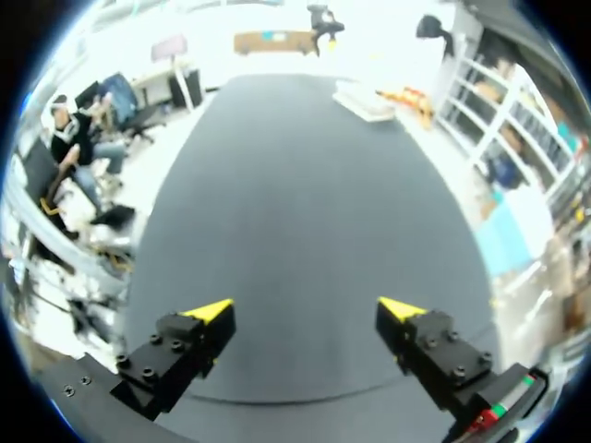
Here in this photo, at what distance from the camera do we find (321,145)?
0.424 metres

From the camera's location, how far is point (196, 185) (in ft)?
1.084

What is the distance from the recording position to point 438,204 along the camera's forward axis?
371 millimetres

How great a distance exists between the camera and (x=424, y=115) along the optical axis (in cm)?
236.6

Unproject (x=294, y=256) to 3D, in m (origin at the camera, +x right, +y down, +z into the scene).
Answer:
(-0.015, 0.037, 0.277)

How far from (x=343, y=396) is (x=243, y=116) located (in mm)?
651

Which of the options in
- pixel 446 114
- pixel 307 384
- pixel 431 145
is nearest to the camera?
pixel 307 384

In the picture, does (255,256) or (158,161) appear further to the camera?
(158,161)

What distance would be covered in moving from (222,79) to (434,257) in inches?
124.24

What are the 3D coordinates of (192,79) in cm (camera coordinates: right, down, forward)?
(-150.4, -201.3, 173.4)

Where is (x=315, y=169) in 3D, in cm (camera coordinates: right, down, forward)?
(2.1, -12.0, 37.6)

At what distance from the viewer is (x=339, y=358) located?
8.19 inches

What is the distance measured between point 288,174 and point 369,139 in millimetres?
268

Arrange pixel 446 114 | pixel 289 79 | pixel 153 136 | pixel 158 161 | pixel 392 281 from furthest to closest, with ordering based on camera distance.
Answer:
1. pixel 446 114
2. pixel 153 136
3. pixel 158 161
4. pixel 289 79
5. pixel 392 281

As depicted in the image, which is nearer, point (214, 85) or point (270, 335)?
point (270, 335)

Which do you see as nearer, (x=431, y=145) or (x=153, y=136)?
(x=153, y=136)

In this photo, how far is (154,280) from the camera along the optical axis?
9.03 inches

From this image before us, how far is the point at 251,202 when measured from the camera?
31.9cm

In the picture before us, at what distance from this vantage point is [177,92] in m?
1.779

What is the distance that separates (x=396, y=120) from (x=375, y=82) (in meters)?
2.562

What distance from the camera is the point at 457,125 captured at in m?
2.457

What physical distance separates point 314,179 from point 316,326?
0.254m

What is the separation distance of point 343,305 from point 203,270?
20.0 cm
